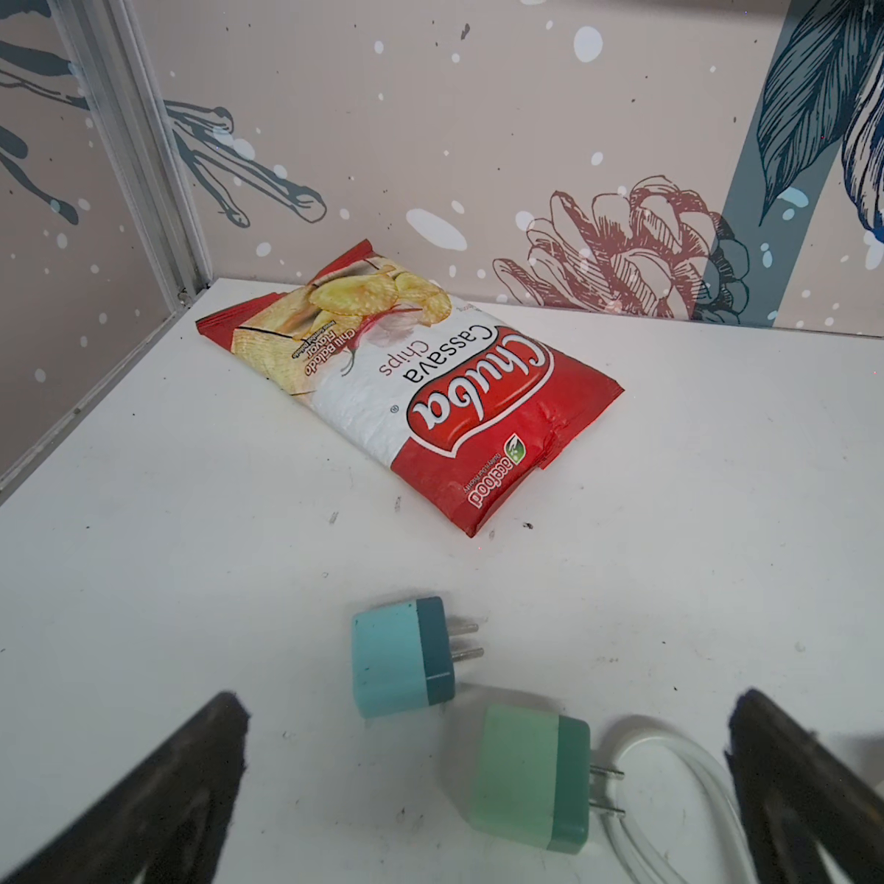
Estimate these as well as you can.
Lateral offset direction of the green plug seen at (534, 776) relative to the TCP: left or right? right
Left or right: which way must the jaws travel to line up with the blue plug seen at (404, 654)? left
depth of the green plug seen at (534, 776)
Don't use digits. twenty centimetres
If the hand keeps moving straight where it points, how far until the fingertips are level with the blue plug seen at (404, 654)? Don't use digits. ten centimetres
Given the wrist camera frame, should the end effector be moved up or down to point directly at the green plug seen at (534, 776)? down
